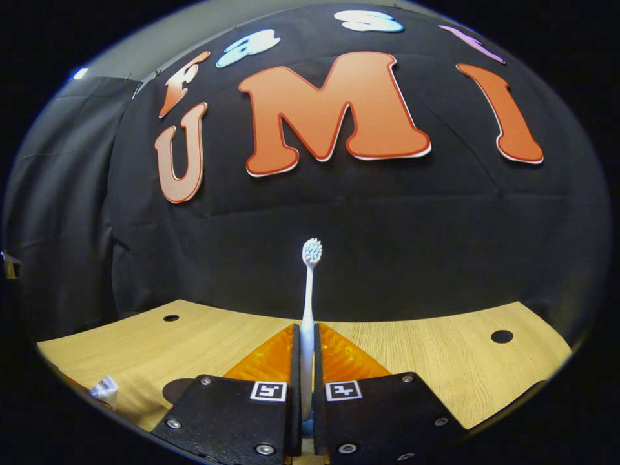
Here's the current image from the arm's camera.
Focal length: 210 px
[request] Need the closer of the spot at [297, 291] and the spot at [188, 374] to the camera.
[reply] The closer one is the spot at [188, 374].
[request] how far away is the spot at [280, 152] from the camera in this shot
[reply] 0.368 meters.
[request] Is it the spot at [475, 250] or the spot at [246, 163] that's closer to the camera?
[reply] Looks like the spot at [475, 250].
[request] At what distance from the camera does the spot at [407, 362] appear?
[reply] Estimated at 0.255 meters.
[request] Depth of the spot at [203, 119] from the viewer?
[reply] Approximately 0.407 meters.
